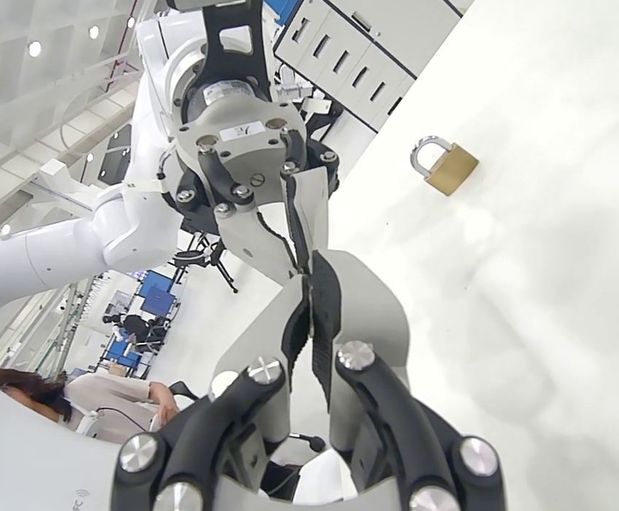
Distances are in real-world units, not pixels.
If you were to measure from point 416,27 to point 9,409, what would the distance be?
87.17 inches

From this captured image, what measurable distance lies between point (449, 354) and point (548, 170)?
15.7cm

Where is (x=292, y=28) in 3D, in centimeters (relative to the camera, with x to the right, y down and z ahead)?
(-7.4, -114.0, 175.9)

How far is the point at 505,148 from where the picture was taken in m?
0.319

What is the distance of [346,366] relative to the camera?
7.9 centimetres

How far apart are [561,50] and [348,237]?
31.8 cm

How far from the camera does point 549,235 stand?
241mm

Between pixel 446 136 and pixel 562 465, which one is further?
pixel 446 136

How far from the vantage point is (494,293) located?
0.260 m

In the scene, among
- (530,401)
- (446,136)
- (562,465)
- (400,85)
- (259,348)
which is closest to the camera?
(259,348)

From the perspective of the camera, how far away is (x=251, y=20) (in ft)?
0.644

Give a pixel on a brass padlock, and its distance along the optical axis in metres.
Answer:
(443, 165), 0.348 metres

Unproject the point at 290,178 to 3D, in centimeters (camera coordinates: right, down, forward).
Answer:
(-0.8, -3.6, 16.4)

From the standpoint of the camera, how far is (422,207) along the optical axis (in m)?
0.394

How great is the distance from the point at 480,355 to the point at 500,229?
0.103 metres

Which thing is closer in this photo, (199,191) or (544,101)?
(199,191)

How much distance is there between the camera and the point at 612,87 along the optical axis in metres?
0.246

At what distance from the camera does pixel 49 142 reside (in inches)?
193.55
